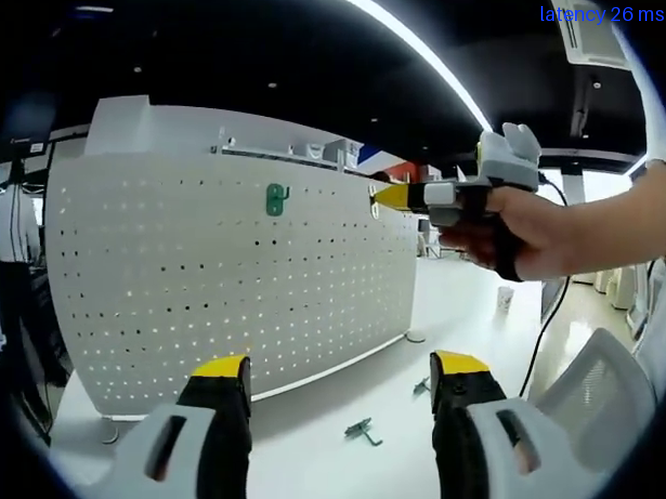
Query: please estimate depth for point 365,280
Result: Depth: 43.6 cm.
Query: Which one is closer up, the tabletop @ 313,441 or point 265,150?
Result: That's the tabletop @ 313,441.
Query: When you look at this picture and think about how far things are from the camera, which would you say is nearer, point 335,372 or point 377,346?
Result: Closer: point 335,372
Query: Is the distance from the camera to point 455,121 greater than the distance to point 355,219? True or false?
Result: True.
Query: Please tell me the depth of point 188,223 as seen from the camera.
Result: 23.6 cm, roughly.
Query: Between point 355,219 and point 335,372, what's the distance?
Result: Somewhere around 29.8 cm.
